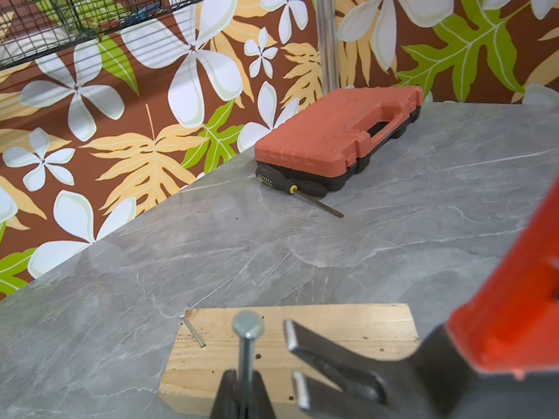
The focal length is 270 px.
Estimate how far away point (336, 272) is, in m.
0.308
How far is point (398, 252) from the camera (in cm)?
30.3
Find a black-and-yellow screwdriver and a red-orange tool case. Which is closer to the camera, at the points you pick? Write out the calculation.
Black-and-yellow screwdriver: at (272, 178), depth ≈ 46.4 cm
Red-orange tool case: at (319, 148), depth ≈ 41.6 cm
Comparison: 41.6 < 46.4
Answer: red-orange tool case
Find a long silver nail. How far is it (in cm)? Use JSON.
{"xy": [200, 346], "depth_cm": 24.0}
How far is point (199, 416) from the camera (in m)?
0.236
